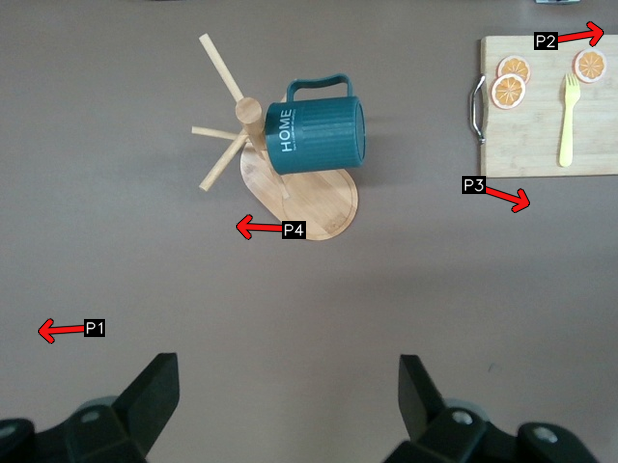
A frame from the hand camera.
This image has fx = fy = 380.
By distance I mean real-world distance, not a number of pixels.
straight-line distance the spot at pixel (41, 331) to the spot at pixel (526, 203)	0.879 m.
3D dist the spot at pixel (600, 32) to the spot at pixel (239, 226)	0.715 m.
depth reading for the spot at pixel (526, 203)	0.673 m.
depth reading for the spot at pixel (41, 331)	0.631 m.
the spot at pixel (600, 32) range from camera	0.654 m.
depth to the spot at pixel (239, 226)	0.640 m.
